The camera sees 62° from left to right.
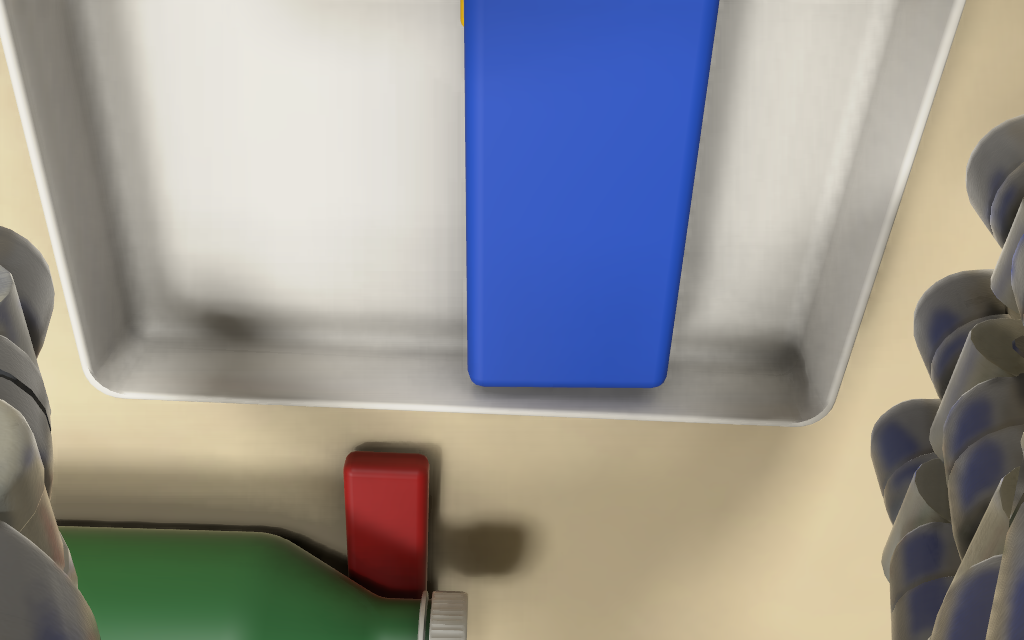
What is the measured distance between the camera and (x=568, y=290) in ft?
0.767

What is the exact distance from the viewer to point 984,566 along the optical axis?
0.099m

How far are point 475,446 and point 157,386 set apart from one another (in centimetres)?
10.9

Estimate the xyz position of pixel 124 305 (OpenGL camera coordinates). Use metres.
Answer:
(-0.120, 0.004, -0.263)

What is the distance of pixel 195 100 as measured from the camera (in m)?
0.234

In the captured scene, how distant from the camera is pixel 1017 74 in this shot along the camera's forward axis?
0.236m

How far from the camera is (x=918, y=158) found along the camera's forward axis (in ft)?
0.816

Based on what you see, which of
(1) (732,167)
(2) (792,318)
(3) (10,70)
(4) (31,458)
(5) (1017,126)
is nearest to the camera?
(4) (31,458)

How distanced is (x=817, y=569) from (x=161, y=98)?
0.956ft

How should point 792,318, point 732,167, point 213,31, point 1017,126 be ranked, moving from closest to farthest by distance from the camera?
point 1017,126 → point 213,31 → point 732,167 → point 792,318

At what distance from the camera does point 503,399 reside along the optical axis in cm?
25.5

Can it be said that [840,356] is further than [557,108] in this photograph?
Yes

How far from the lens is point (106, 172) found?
0.797 ft

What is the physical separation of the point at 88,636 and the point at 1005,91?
0.840ft

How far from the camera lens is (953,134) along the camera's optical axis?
0.804 feet

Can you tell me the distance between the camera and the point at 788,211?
25.4 centimetres

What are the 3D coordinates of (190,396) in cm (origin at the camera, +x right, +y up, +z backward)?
(-9.4, -2.2, -24.8)

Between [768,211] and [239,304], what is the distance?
0.166m

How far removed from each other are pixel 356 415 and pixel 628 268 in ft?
0.387

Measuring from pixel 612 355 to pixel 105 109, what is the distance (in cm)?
15.8

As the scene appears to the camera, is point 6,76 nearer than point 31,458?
No

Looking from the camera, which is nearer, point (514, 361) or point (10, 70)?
point (10, 70)

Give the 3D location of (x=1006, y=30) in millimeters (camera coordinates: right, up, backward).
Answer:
(134, 78, -230)
